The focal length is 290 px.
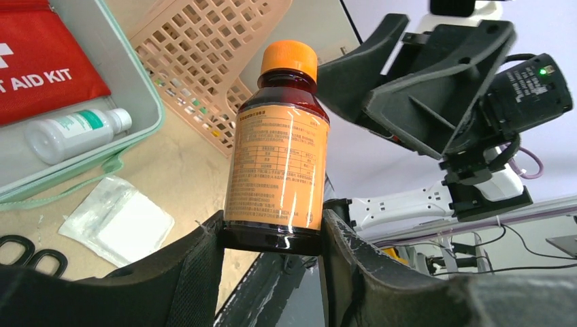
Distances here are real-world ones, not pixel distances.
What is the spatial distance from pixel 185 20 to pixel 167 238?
0.293m

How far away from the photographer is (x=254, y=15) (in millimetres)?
360

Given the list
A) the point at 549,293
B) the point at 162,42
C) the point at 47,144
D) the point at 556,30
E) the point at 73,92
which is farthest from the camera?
the point at 556,30

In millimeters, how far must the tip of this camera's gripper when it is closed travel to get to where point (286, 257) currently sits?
503

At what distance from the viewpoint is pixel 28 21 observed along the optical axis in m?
0.317

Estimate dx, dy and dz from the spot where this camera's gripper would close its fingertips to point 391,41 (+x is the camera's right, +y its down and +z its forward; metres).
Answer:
(0.090, -0.129, 0.094)

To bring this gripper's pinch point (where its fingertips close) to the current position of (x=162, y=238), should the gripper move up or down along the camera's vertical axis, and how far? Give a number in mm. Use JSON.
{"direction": "down", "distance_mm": 72}

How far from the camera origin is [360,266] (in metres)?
0.078

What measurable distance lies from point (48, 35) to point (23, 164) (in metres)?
0.152

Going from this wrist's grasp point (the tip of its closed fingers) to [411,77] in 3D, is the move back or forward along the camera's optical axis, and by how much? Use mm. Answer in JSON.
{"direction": "forward", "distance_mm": 29}

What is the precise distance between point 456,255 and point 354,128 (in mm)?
559

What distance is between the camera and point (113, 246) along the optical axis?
33.8cm

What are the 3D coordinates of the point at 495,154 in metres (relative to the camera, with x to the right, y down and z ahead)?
(0.232, -0.014, 0.333)

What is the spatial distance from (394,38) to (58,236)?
0.383 meters

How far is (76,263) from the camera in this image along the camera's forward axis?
31.0 cm

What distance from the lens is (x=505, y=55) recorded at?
197 millimetres

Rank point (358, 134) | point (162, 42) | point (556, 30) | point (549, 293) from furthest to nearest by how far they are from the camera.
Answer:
point (358, 134) → point (556, 30) → point (162, 42) → point (549, 293)

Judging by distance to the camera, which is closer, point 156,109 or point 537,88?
point 537,88

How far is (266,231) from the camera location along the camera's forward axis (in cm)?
11.0

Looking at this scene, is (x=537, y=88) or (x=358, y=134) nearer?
(x=537, y=88)

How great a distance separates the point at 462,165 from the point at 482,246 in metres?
0.809

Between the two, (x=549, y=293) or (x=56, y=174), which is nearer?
(x=549, y=293)

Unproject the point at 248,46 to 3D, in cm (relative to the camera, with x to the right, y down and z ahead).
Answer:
(-6.0, -16.1, 39.2)

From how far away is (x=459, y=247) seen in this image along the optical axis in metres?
0.983

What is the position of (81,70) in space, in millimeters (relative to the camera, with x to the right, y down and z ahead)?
(-255, -115, 348)

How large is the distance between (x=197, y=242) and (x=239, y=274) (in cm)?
44.4

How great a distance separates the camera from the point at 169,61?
423 mm
